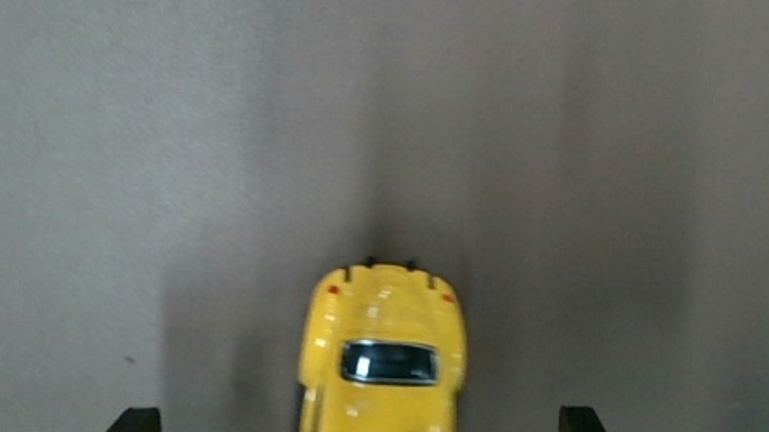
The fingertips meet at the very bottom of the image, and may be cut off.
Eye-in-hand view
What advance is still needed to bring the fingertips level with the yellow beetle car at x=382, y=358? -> 14 millimeters.
